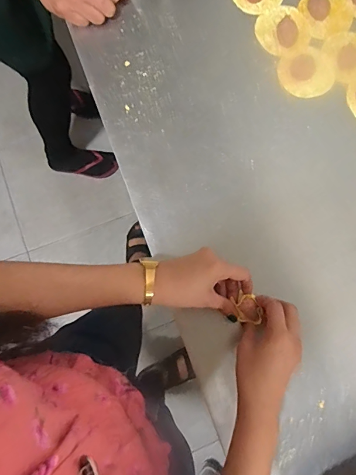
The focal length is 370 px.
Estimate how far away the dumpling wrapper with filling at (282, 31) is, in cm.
55.9
